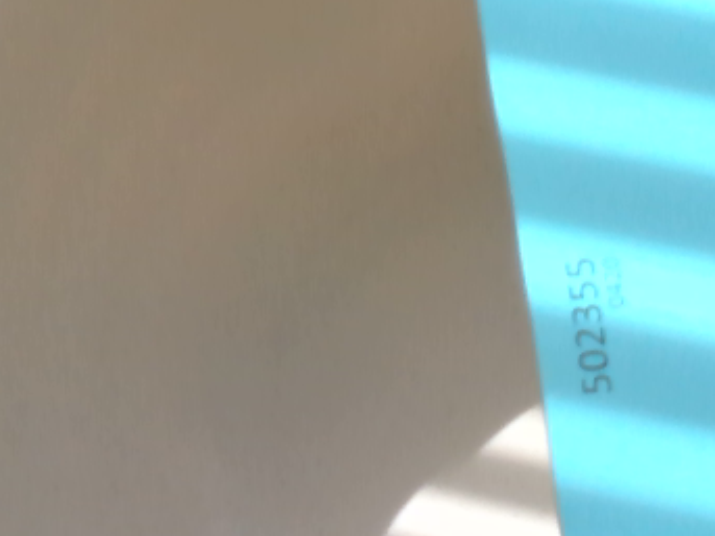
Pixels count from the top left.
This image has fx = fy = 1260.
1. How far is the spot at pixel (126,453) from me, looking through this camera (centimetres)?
19.5 cm
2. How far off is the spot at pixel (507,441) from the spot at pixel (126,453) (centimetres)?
7.3 cm
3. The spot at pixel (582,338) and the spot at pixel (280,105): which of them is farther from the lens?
the spot at pixel (280,105)
